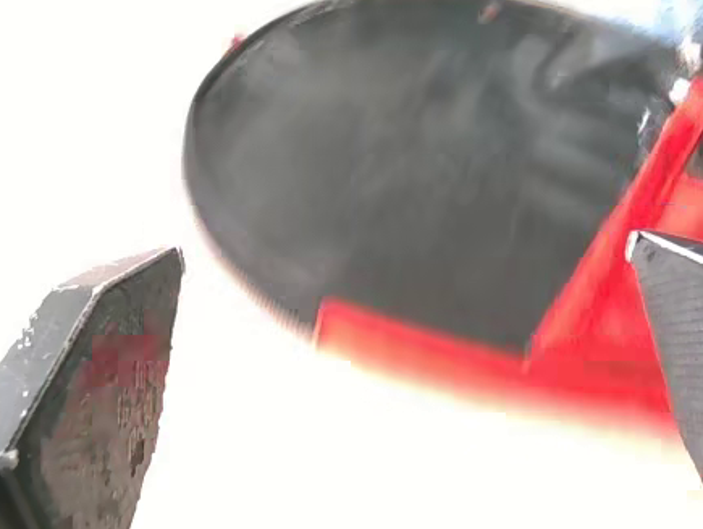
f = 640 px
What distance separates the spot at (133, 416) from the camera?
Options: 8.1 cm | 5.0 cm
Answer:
8.1 cm
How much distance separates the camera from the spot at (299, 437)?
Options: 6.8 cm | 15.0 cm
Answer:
15.0 cm
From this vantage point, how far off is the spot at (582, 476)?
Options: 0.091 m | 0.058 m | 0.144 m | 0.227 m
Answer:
0.144 m
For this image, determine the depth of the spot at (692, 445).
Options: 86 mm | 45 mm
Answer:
86 mm
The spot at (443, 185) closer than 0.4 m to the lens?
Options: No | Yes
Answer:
Yes
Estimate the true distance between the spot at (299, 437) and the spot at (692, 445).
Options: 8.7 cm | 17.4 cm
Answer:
8.7 cm
